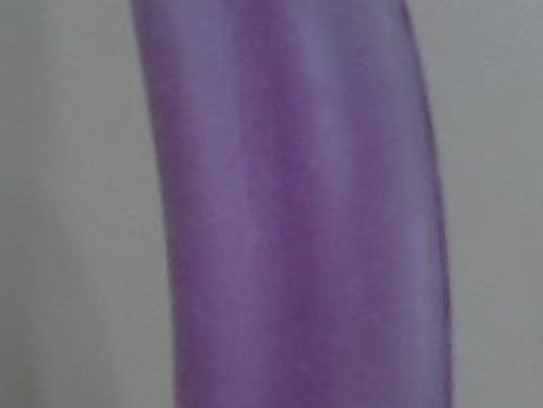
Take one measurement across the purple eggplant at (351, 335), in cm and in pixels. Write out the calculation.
Real size ~ 3.0 cm
Opposite edges: (175, 347), (447, 329)
Size in pixels = sqrt((447 - 175)**2 + (347 - 329)**2) = 273 px
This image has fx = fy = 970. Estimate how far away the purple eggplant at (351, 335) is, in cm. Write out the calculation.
Depth = focal length * real size / size in pixels = 970 * 3.0 / 273 = 10.7 cm
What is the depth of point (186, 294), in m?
0.11
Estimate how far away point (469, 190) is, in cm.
27.3
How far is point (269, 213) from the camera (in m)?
0.10
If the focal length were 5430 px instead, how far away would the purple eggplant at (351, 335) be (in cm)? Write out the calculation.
Depth = focal length * real size / size in pixels = 5430 * 3.0 / 273 = 59.7 cm
